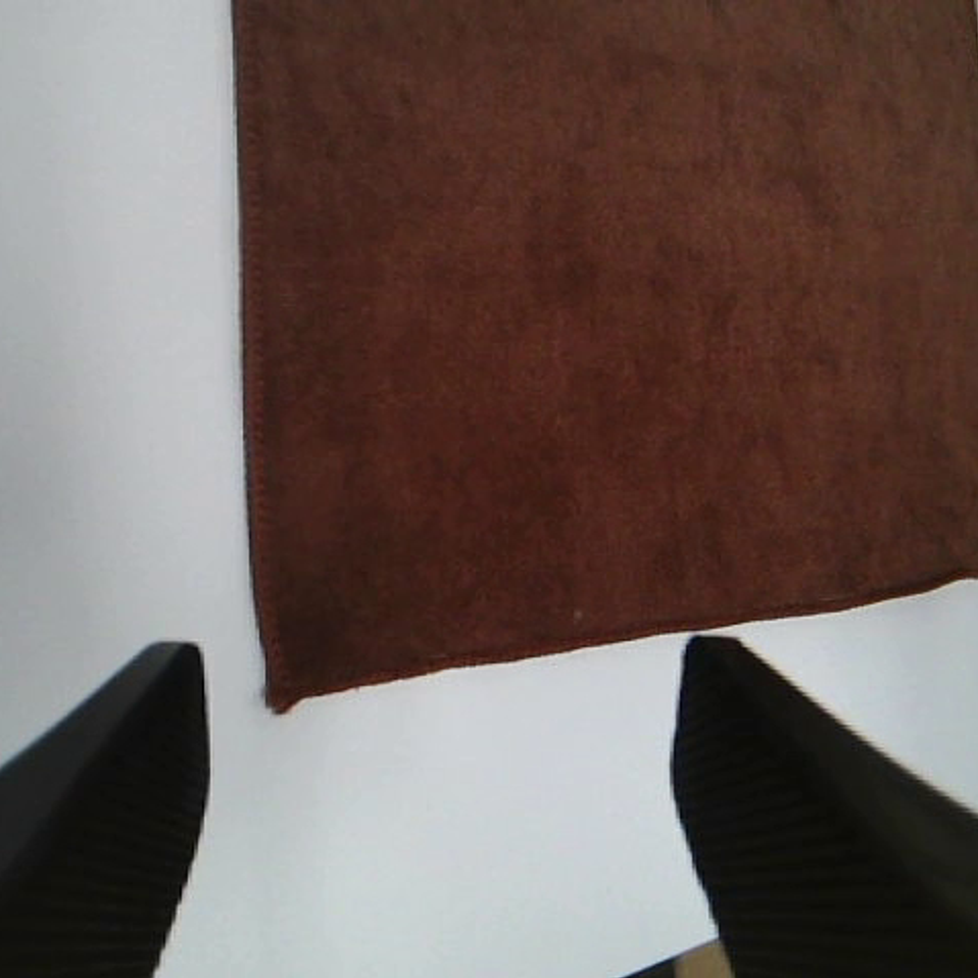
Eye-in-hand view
Relative to where the gripper currently aims, the towel seen at 607,305 lies 5.3 centimeters right and 0.5 centimeters up.
The camera is separated from the towel seen at 607,305 by 30.1 centimeters.
